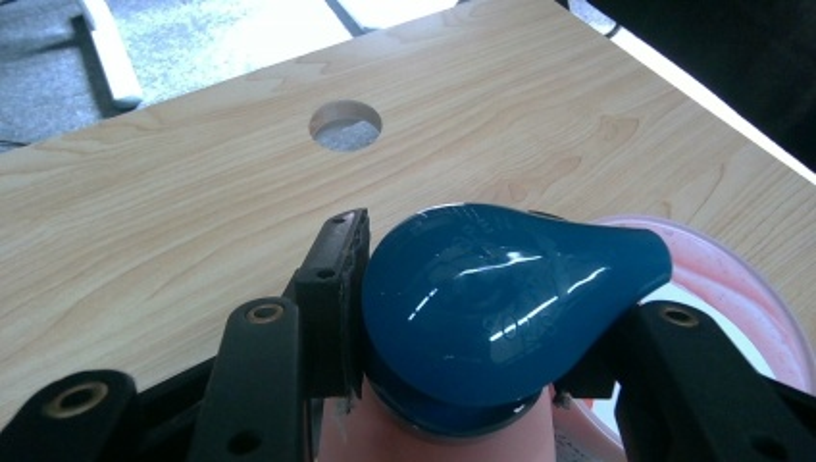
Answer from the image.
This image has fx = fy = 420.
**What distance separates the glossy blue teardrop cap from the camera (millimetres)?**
~73mm

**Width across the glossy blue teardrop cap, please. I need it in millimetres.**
~45mm

